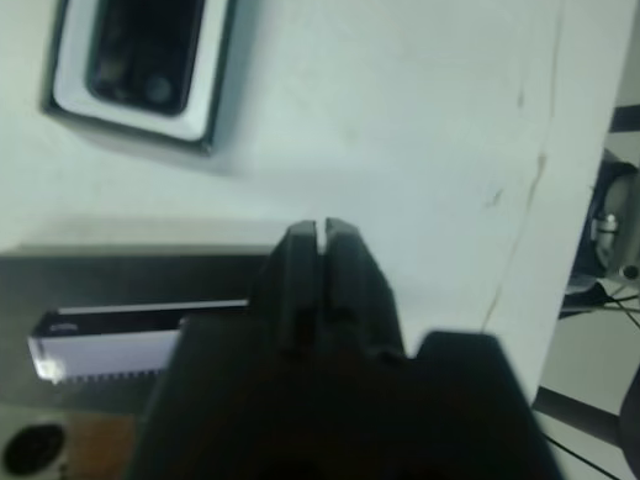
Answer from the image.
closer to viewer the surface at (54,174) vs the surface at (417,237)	surface at (54,174)
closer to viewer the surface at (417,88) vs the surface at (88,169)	surface at (88,169)
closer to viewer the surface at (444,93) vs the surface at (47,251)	surface at (47,251)
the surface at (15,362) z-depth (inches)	4
